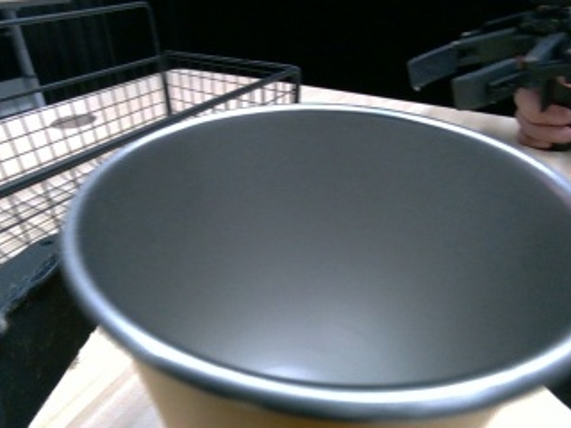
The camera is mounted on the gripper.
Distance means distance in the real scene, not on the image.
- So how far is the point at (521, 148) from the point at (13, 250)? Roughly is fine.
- Roughly 16in.
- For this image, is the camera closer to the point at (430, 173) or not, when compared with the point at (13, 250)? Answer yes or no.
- Yes.
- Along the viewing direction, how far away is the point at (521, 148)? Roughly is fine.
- Roughly 14in.
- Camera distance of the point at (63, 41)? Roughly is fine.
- Roughly 82in.
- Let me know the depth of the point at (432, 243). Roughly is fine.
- Roughly 4in.
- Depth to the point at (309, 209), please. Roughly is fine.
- Roughly 4in.
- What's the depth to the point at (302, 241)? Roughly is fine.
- Roughly 4in.
